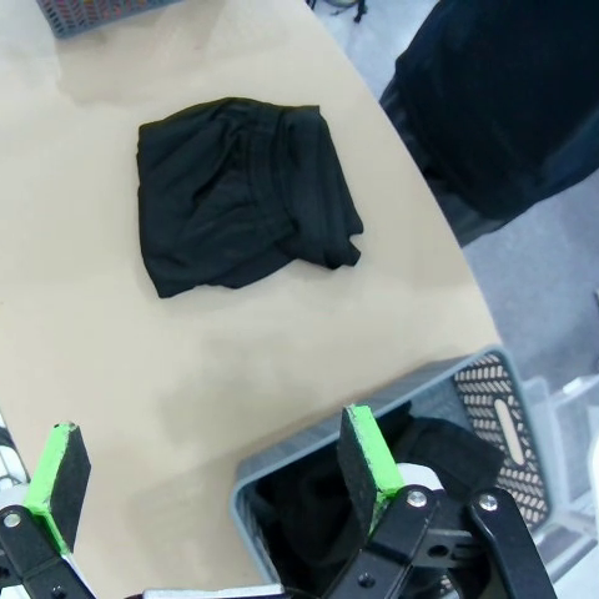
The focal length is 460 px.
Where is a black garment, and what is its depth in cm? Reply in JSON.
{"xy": [242, 187], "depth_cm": 48.6}
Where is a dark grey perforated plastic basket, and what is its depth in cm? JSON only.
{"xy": [71, 18], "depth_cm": 51.5}
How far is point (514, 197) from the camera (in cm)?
57.9
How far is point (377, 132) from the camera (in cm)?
54.8
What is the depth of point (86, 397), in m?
0.488
